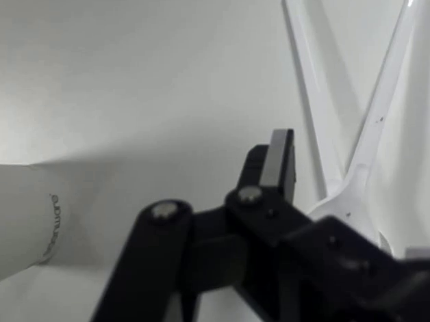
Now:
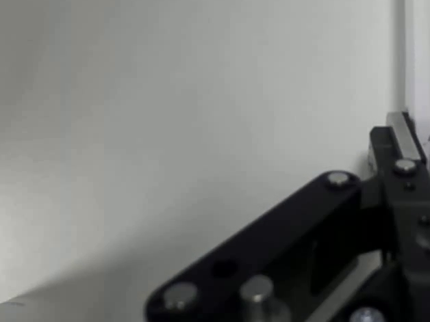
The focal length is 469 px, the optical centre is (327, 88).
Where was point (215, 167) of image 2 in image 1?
[199, 105]
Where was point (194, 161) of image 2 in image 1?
[185, 97]
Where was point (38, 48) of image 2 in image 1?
out of view
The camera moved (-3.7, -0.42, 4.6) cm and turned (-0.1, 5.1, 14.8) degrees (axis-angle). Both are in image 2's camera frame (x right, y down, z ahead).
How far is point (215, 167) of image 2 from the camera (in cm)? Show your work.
Same point in image 1: (199, 105)
Lens distortion: small
Corrected for the turn = (199, 105) rotated by (0.1, -5.1, -14.8) degrees = (162, 143)
Parallax in x = 162 − 215 = -53 px
Pixels from centre = 162 − 327 = -165 px
Depth = (focal length × move right − pixels from centre × move ahead) / parallax = (469 × (-3.7) − (-165) × 4.6) / (-53) = (-1735.3 − (-759)) / (-53) = -976.3 / (-53) = 18.4 cm
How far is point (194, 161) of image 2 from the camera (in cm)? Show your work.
Same point in image 1: (185, 97)
Lens distortion: small
Corrected for the turn = (185, 97) rotated by (0.1, -5.1, -14.8) degrees = (146, 139)
Parallax in x = 146 − 194 = -48 px
Pixels from centre = 146 − 327 = -181 px
Depth = (focal length × move right − pixels from centre × move ahead) / parallax = (469 × (-3.7) − (-181) × 4.6) / (-48) = (-1735.3 − (-832.6)) / (-48) = -902.7 / (-48) = 18.8 cm
